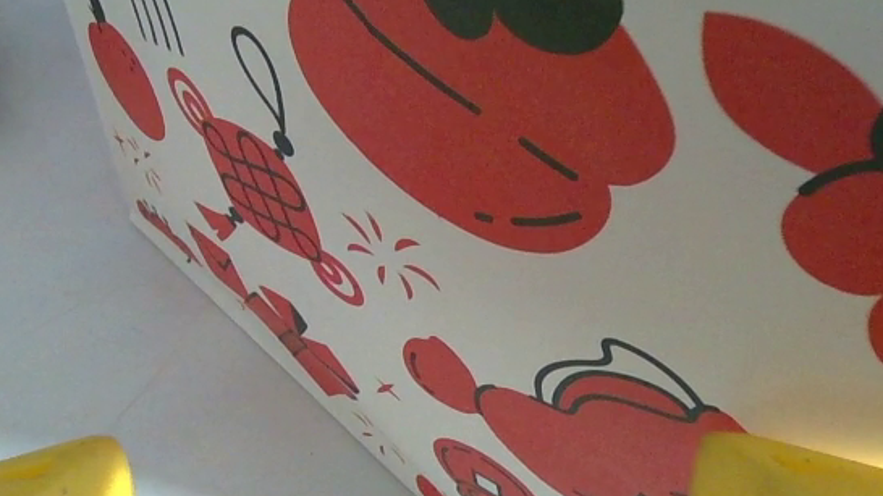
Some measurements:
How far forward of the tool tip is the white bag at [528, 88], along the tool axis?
approximately 15 millimeters
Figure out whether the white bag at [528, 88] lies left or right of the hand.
right
